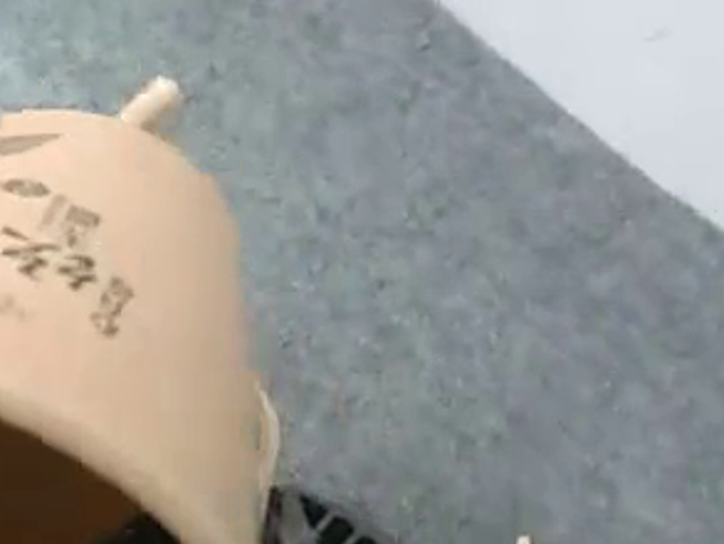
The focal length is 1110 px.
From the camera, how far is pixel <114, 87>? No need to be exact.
45 cm.
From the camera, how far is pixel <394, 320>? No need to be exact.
39 cm.
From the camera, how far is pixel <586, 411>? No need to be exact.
38 cm.
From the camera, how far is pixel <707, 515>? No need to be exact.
36 cm.
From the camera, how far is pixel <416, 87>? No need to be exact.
47 cm.
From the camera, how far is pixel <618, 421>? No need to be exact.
38 cm.
